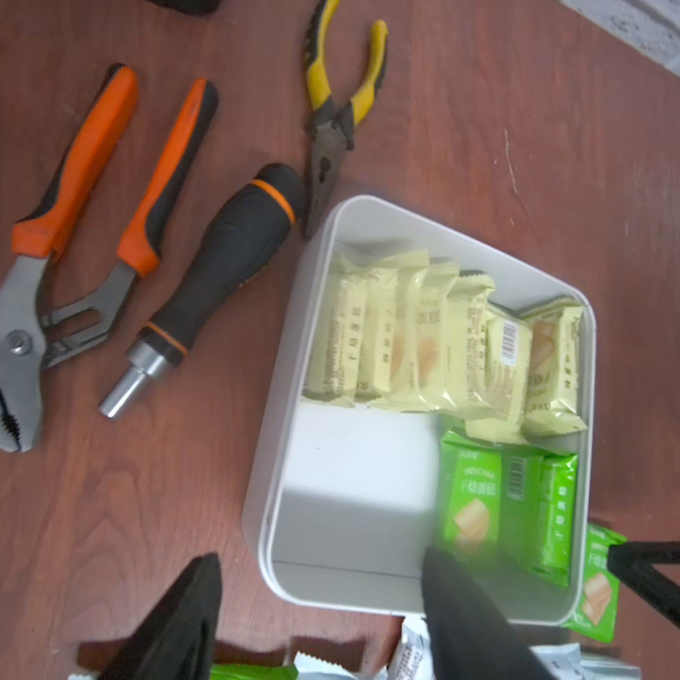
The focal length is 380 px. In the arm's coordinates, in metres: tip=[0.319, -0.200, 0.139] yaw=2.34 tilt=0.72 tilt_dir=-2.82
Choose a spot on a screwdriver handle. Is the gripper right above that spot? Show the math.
Screwdriver handle: pixel (212, 271)
Going straight down, the gripper lands at: (265, 499)
Gap right in the image ~ -0.026 m
Gap up in the image ~ 0.101 m
Image right, in the arm's axes = (cos(yaw), sin(yaw)) = (cos(2.34), sin(2.34)) = (-0.696, 0.718)
Image up, in the arm's axes = (-sin(yaw), cos(yaw)) = (-0.718, -0.696)
Move = gap right * image right + gap up * image up = -0.026 * (-0.696, 0.718) + 0.101 * (-0.718, -0.696) = (-0.054, -0.089) m
New position = tip + move = (0.319, -0.200) + (-0.054, -0.089) = (0.265, -0.289) m
Distance to move = sqrt((-0.054)**2 + (-0.089)**2) = 0.104 m
Lined up (within 0.02 m)? 0.104 >= 0.02, so no
